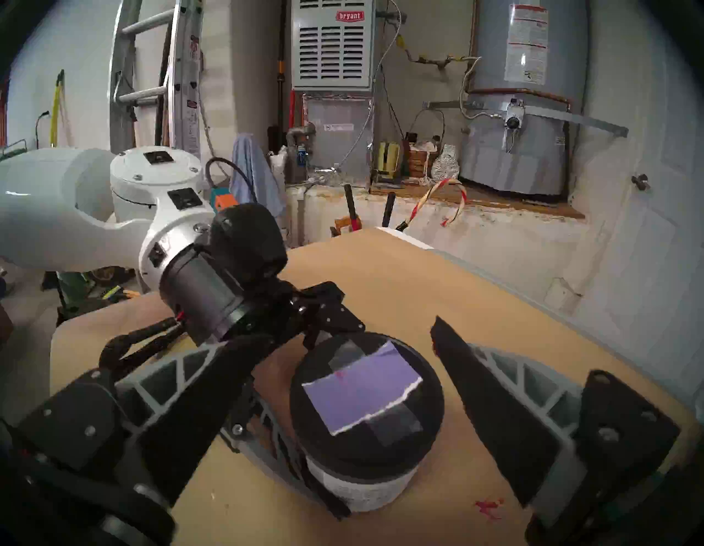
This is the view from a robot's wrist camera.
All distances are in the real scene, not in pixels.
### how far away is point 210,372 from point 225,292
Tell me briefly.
Going straight from point 225,292 to point 210,372 covers 8.3 cm.

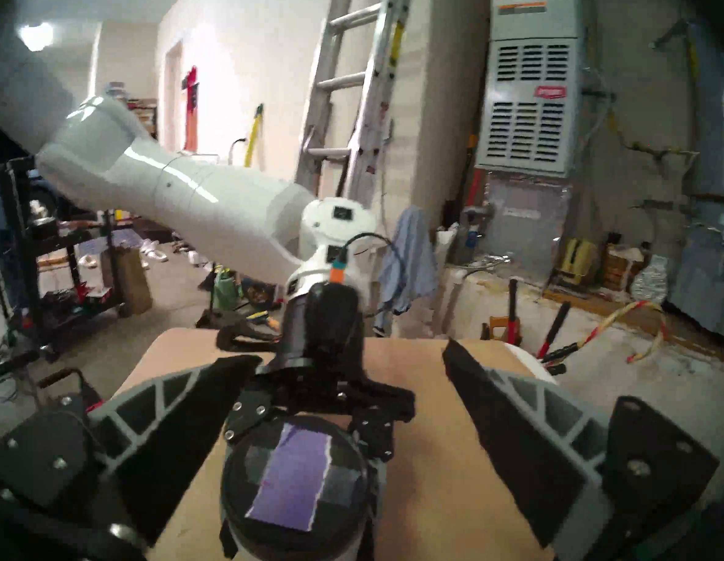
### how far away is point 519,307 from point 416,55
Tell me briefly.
Going straight from point 416,55 to point 519,307 covers 117.3 cm.

